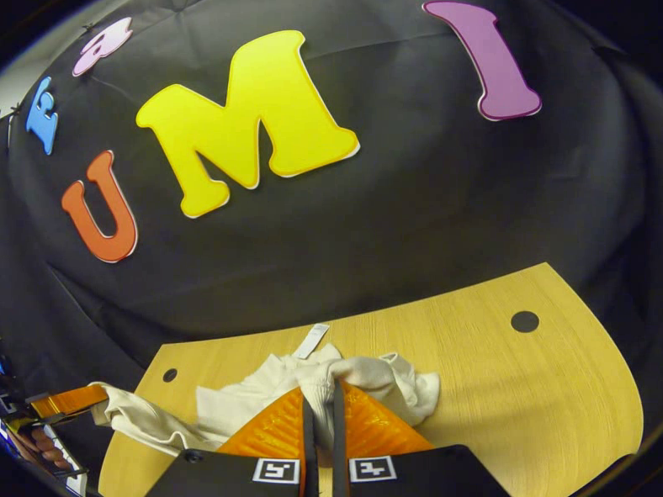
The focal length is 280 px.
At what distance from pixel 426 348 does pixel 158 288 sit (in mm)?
642

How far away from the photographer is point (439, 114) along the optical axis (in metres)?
0.353

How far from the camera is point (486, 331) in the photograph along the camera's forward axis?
1.307ft

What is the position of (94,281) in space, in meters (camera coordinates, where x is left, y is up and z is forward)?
(0.738, -0.097, 0.589)

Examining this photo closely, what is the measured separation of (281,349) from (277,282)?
0.562 feet

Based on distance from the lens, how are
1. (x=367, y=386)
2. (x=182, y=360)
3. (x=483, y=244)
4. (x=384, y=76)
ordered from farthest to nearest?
(x=182, y=360) > (x=483, y=244) > (x=384, y=76) > (x=367, y=386)

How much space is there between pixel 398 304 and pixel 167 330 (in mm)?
668

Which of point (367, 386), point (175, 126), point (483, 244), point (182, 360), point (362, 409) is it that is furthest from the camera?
point (182, 360)

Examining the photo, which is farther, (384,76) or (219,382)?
(219,382)

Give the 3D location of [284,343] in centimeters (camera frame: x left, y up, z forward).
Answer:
(10.4, -24.1, 56.1)

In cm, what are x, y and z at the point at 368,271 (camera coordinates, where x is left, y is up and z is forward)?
(-7.1, -5.0, 51.7)

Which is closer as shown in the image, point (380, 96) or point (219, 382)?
point (380, 96)

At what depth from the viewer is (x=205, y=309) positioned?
61.3 centimetres

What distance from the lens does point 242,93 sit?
0.354 m

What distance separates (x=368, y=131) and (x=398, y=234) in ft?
0.682

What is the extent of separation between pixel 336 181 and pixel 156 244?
43.2 cm

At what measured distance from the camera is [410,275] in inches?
20.30

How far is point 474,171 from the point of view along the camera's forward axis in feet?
1.301

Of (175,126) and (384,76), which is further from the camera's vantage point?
(175,126)

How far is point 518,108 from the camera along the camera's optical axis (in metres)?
0.320

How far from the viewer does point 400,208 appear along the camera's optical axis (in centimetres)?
44.4

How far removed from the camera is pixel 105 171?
0.432m

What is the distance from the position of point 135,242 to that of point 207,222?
0.765 feet
